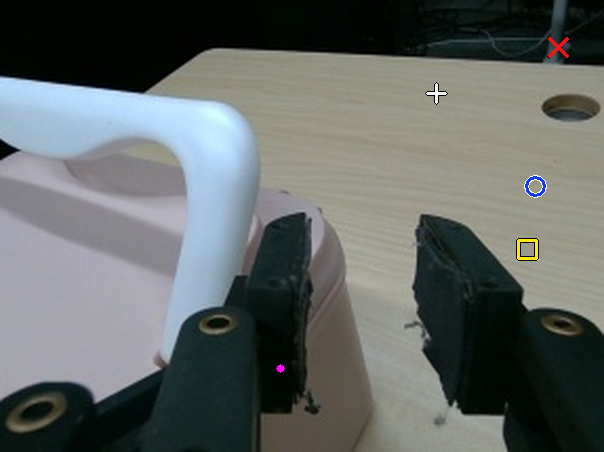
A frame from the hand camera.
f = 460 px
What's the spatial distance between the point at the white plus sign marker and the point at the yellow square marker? 9.3 inches
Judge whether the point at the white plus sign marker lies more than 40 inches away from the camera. No
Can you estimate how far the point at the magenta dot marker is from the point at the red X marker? 71.1 inches
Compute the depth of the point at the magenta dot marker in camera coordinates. 3.1 inches
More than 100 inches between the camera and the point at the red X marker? No
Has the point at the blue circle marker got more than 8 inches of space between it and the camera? Yes
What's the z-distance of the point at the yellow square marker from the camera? 12.4 inches
